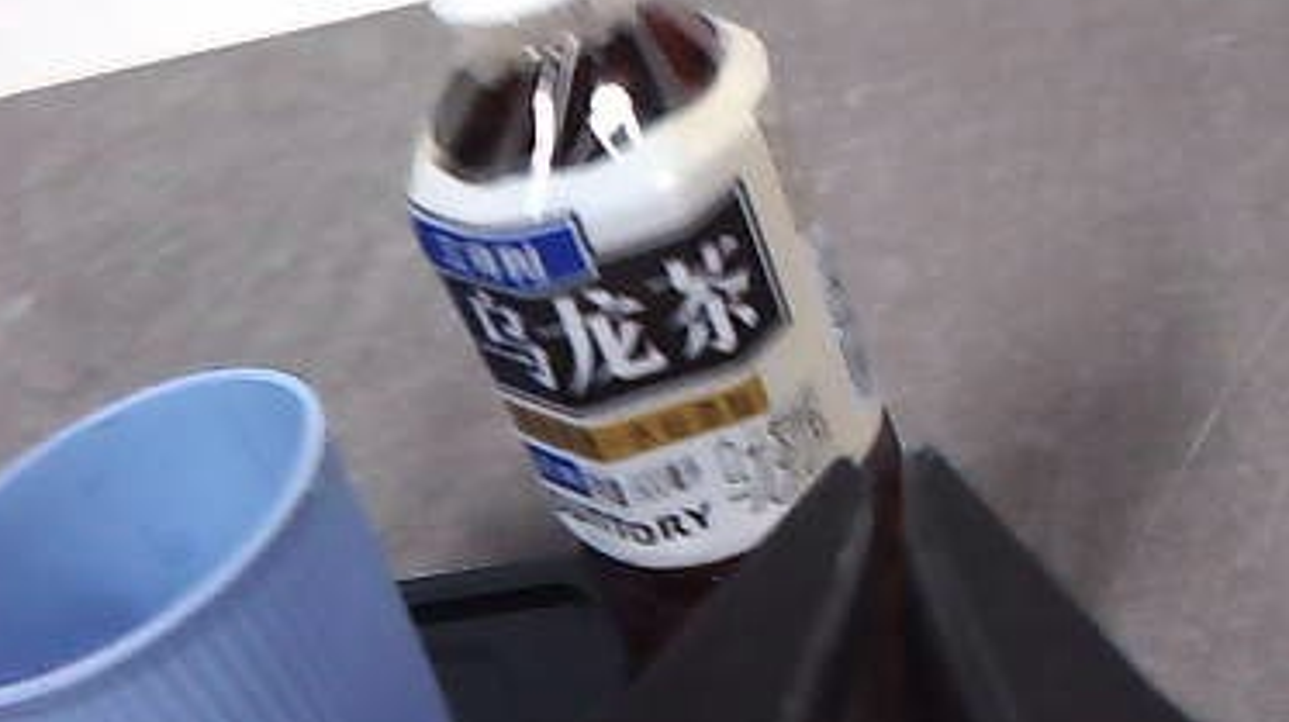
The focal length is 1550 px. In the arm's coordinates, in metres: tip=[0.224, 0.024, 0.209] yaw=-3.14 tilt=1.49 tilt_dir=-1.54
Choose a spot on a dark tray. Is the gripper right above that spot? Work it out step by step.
Dark tray: at (523, 647)
Where the gripper would land: below the image
Offset right in the image ≈ -0.147 m
Offset up in the image ≈ 0.189 m
Image right, in the arm's axes = (cos(yaw), sin(yaw)) = (cos(-3.14), sin(-3.14)) = (-1.000, -0.002)
Image up, in the arm's axes = (-sin(yaw), cos(yaw)) = (0.002, -1.000)
Move = offset right × image right + offset up × image up = -0.147 × (-1.000, -0.002) + 0.189 × (0.002, -1.000) = (0.147, -0.189) m
New position = tip + move = (0.224, 0.024) + (0.147, -0.189) = (0.371, -0.165) m
Length of the move = √(0.147² + (-0.189)²) = 0.239 m
Lined up (within 0.02 m)? 0.239 ≥ 0.02, so no
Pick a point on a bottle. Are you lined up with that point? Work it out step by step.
Bottle: at (616, 240)
Where the gripper would land: below the image
Offset right in the image ≈ -0.050 m
Offset up in the image ≈ 0.104 m
Image right, in the arm's axes = (cos(yaw), sin(yaw)) = (cos(-3.14), sin(-3.14)) = (-1.000, -0.002)
Image up, in the arm's axes = (-sin(yaw), cos(yaw)) = (0.002, -1.000)
Move = offset right × image right + offset up × image up = -0.050 × (-1.000, -0.002) + 0.104 × (0.002, -1.000) = (0.050, -0.104) m
New position = tip + move = (0.224, 0.024) + (0.050, -0.104) = (0.274, -0.080) m
Length of the move = √(0.050² + (-0.104)²) = 0.115 m
Lined up (within 0.02 m)? 0.115 ≥ 0.02, so no
